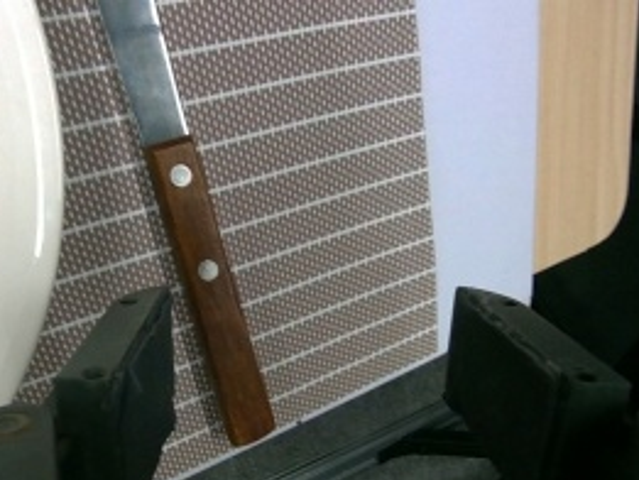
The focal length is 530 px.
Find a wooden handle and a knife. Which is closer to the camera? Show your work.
Wooden handle: at (175, 165), depth ≈ 14.1 cm
Knife: at (246, 415), depth ≈ 17.0 cm
Compare the depths: 14.1 < 17.0
Answer: wooden handle
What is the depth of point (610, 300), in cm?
68.7
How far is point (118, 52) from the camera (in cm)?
13.6
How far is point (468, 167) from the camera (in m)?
0.20
